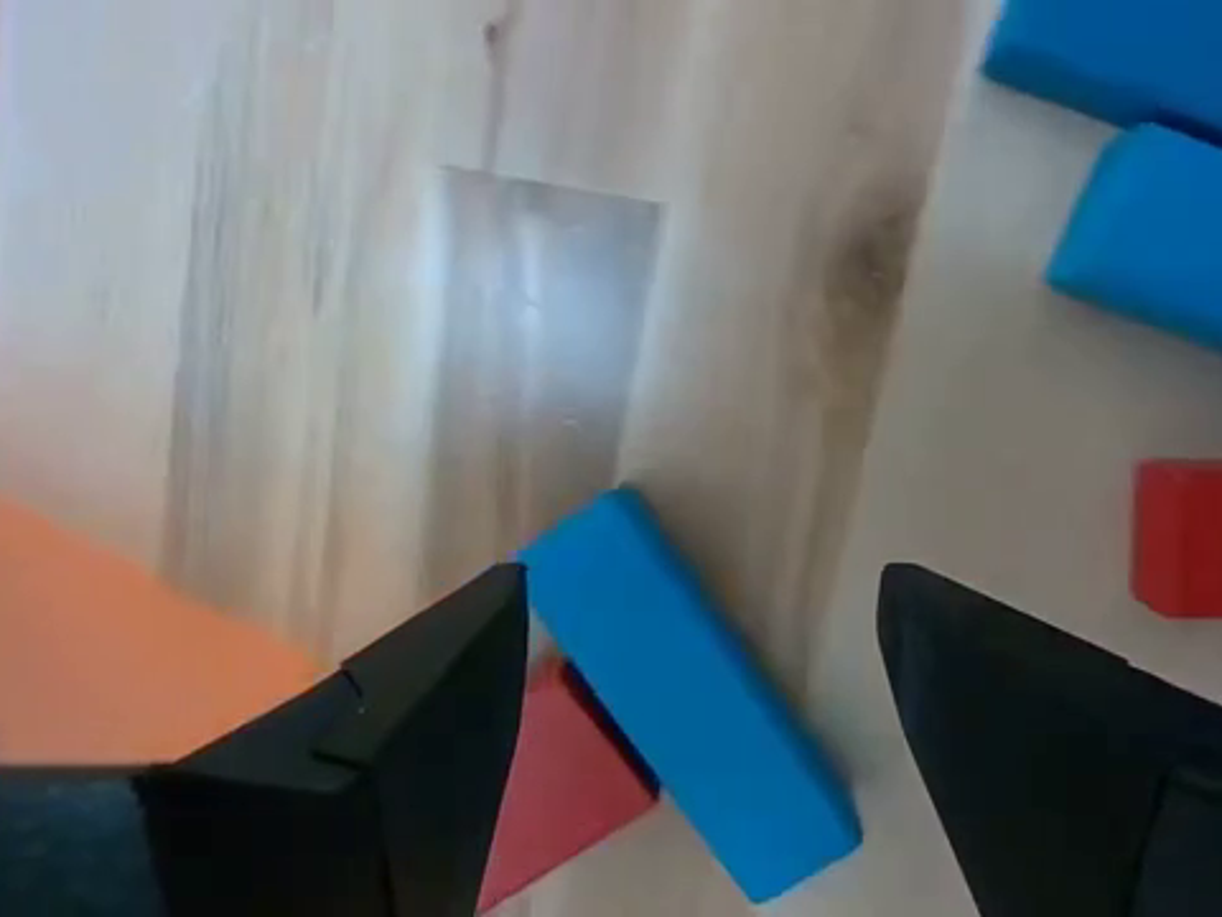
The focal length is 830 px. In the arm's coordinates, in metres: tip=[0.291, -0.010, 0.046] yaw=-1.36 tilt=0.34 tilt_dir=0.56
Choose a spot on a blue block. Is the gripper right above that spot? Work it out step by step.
Blue block: pixel (683, 701)
Spot straight below the gripper: (710, 562)
Gap right in the image ≈ -0.004 m
Gap up in the image ≈ -0.023 m
Image right, in the arm's axes = (cos(yaw), sin(yaw)) = (cos(-1.36), sin(-1.36)) = (0.209, -0.978)
Image up, in the arm's axes = (-sin(yaw), cos(yaw)) = (0.978, 0.209)
Move = gap right * image right + gap up * image up = -0.004 * (0.209, -0.978) + (-0.023) * (0.978, 0.209) = (-0.023, -0.001) m
Goal = tip + move = (0.291, -0.010) + (-0.023, -0.001) = (0.268, -0.011) m
Distance to move = sqrt((-0.023)^2 + (-0.001)^2) = 0.023 m
Lined up (within 0.02 m)? 0.023 >= 0.02, so no
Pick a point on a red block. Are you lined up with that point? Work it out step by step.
Red block: pixel (568, 775)
Spot straight below the gripper: (710, 562)
Gap right in the image ≈ -0.024 m
Gap up in the image ≈ -0.037 m
Image right, in the arm's axes = (cos(yaw), sin(yaw)) = (cos(-1.36), sin(-1.36)) = (0.209, -0.978)
Image up, in the arm's axes = (-sin(yaw), cos(yaw)) = (0.978, 0.209)
Move = gap right * image right + gap up * image up = -0.024 * (0.209, -0.978) + (-0.037) * (0.978, 0.209) = (-0.041, 0.016) m
Goal = tip + move = (0.291, -0.010) + (-0.041, 0.016) = (0.250, 0.006) m
Distance to move = sqrt((-0.041)^2 + 0.016^2) = 0.044 m
Lined up (within 0.02 m)? 0.044 >= 0.02, so no
